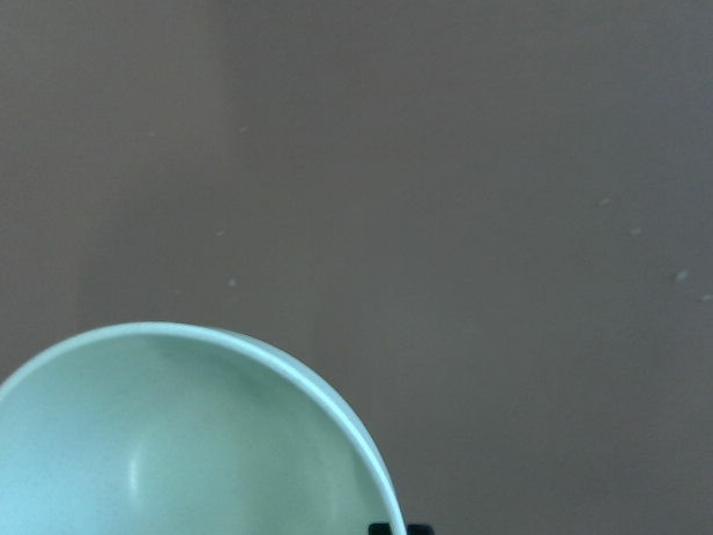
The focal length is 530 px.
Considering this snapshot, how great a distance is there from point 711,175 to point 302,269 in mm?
158

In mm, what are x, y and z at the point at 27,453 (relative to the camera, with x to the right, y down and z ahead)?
(-105, 59, 169)

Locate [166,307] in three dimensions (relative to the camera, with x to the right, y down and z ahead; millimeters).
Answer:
(-88, 19, 247)

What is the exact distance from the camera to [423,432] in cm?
22.3

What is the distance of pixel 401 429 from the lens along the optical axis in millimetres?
225

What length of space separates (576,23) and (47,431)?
0.752 ft

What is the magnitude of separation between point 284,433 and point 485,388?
82 millimetres

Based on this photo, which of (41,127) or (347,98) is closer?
(347,98)

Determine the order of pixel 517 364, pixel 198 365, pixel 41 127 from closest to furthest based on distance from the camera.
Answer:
pixel 198 365, pixel 517 364, pixel 41 127

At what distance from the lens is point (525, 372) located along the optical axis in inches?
8.31

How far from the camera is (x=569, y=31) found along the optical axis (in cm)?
19.4

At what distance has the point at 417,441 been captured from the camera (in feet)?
0.73

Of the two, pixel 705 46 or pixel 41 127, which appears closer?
pixel 705 46

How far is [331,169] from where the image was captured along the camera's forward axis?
8.68 inches

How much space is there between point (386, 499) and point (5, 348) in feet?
0.70

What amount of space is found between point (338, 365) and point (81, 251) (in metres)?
0.14

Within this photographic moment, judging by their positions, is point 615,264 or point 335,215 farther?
point 335,215

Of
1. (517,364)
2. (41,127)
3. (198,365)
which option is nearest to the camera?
(198,365)

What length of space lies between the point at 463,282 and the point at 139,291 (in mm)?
149

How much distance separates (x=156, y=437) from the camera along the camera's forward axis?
7.28 inches

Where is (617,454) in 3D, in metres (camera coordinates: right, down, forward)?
(0.101, 0.072, 0.206)

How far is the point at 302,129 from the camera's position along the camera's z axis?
22.2 cm

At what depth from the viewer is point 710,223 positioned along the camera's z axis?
19.1cm
